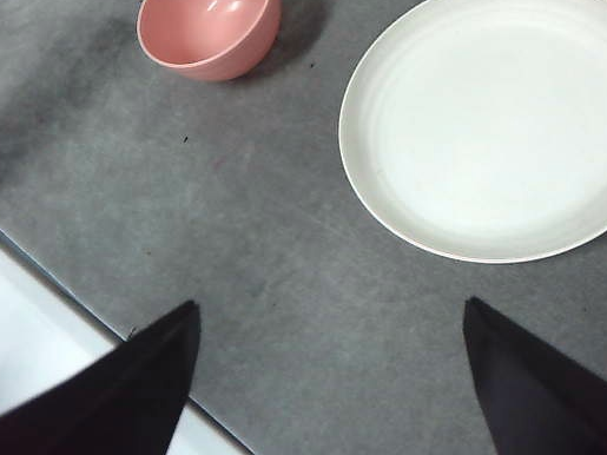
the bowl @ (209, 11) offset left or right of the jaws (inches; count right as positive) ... -4.2
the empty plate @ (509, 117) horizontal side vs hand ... right
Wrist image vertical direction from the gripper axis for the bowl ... up
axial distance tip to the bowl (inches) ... 15.5
